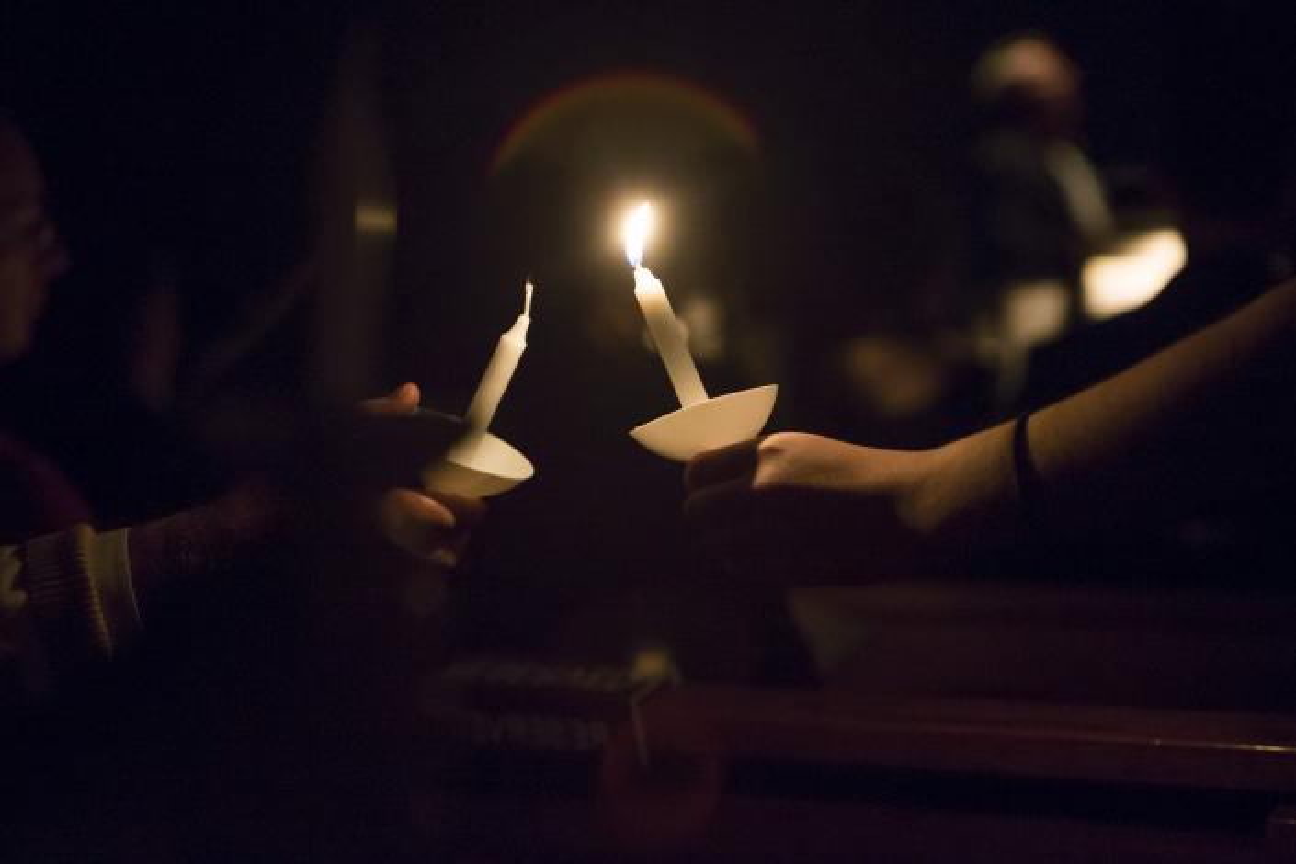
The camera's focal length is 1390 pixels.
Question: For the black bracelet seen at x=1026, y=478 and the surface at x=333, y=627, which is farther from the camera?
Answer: surface at x=333, y=627

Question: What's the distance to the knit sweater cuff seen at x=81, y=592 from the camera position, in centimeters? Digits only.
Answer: 73.9

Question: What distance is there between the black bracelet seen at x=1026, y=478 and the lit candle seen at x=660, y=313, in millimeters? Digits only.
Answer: 196

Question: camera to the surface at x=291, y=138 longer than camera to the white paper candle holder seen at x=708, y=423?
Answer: Yes

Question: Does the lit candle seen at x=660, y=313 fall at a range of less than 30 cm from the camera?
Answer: No

